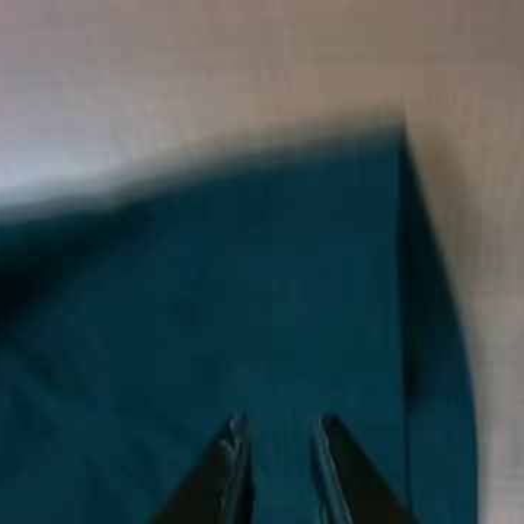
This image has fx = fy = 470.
**Question:** what sideways move puts the gripper in line with the cloth near x=54, y=344 in cm?
**Answer:** 10.7 cm left.

**Question:** What's the distance to the cloth near x=54, y=344 from the camera position in cm?
**Answer:** 21.2 cm.

